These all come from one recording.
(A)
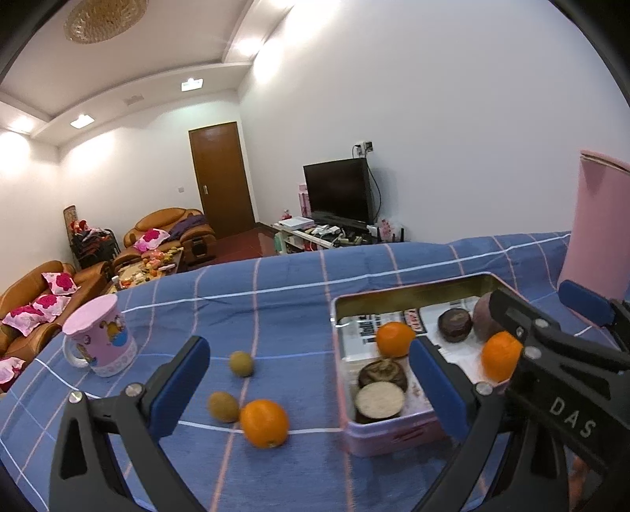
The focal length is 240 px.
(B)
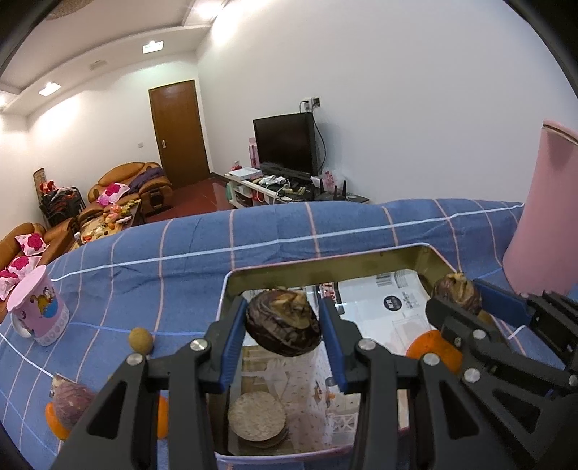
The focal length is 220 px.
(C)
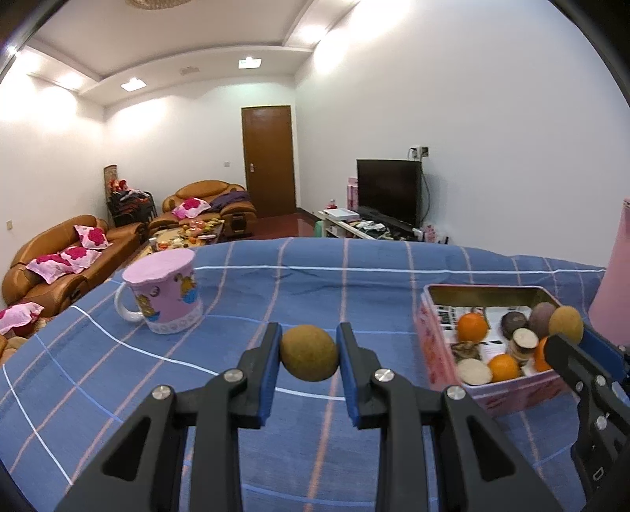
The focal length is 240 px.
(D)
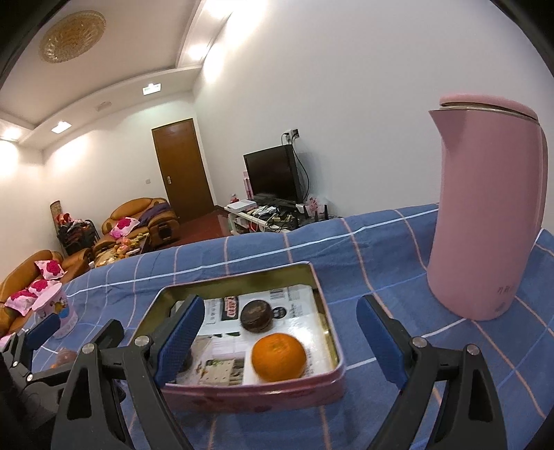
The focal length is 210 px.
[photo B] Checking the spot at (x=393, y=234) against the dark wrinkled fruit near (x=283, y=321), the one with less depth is the dark wrinkled fruit near (x=283, y=321).
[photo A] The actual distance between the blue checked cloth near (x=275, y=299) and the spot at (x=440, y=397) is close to 0.24m.
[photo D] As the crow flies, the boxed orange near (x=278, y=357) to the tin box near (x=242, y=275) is 0.12m.
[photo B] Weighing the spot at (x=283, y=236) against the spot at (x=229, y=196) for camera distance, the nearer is the spot at (x=283, y=236).
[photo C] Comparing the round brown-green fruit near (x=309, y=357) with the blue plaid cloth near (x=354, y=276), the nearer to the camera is the round brown-green fruit.
